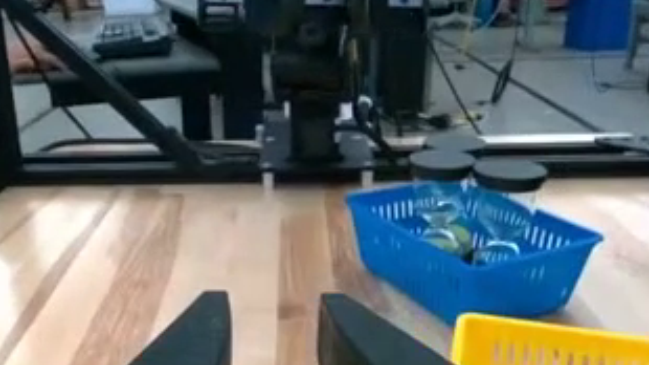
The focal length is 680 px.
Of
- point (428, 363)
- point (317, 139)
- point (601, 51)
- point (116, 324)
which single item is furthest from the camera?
point (601, 51)

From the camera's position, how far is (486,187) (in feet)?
1.559

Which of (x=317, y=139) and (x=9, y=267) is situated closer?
(x=9, y=267)

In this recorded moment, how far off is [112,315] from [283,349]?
0.133 metres

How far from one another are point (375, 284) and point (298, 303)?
6.8 cm

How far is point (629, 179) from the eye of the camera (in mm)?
783

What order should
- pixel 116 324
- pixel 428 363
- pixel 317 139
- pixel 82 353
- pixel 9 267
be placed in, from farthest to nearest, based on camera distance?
pixel 317 139, pixel 9 267, pixel 116 324, pixel 82 353, pixel 428 363

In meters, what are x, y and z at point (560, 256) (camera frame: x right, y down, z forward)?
(0.150, 0.049, 0.474)

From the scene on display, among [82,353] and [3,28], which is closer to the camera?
[82,353]

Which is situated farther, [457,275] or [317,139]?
[317,139]

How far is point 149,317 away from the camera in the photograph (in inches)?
18.86

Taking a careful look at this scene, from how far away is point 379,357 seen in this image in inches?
3.26

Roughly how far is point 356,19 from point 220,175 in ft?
0.982

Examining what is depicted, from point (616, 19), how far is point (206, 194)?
184.22 inches

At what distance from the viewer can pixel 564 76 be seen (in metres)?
4.801

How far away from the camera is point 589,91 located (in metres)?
4.671

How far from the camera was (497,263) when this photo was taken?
44.8 cm

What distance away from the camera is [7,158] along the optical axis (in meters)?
0.742

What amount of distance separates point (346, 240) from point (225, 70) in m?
0.680

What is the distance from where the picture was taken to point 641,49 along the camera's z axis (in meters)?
5.072

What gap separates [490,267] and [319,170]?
331 mm

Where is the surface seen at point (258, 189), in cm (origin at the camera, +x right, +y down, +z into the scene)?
(-7.4, 0.8, 74.7)

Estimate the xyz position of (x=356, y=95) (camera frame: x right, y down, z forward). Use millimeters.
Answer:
(32, -94, 763)
